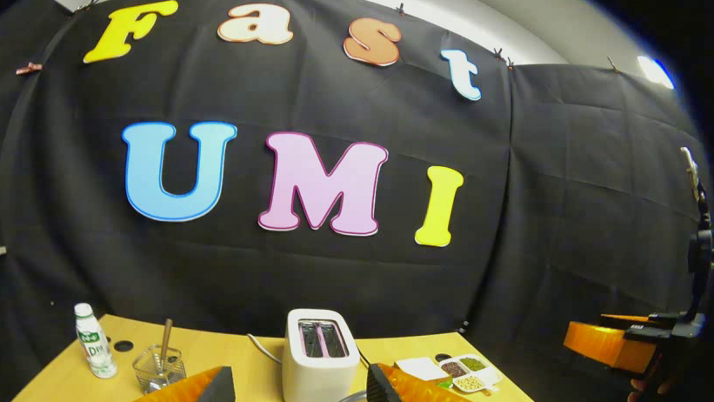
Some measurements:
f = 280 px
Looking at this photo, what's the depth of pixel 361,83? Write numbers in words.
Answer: seventy-six centimetres
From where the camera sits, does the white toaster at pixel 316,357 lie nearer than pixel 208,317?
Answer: yes
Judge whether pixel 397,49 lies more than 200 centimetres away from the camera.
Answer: no
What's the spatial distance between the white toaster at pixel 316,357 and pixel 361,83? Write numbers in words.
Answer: seventy-nine centimetres
